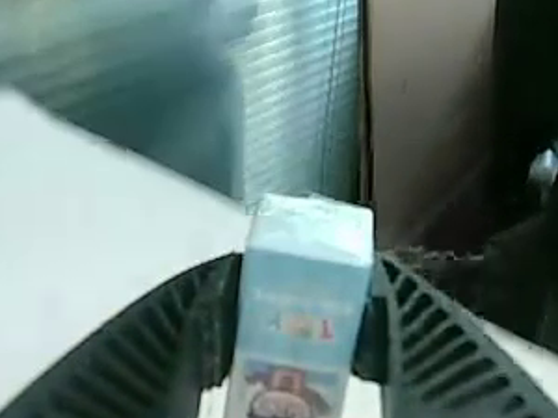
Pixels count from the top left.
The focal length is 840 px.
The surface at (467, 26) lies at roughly 126.1 cm from the camera.
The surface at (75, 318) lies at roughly 50.7 cm from the camera.
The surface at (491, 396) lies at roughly 9.9 cm from the camera.
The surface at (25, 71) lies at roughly 79.8 cm from the camera.
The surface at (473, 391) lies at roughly 10.0 cm from the camera.
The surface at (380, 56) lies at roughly 106.6 cm from the camera.
